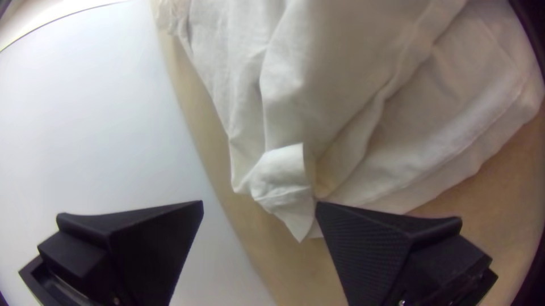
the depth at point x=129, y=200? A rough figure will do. 41 centimetres
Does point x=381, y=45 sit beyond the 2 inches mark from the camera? yes
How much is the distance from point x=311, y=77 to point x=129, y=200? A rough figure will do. 50 centimetres
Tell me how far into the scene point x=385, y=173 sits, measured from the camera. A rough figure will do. 13 centimetres
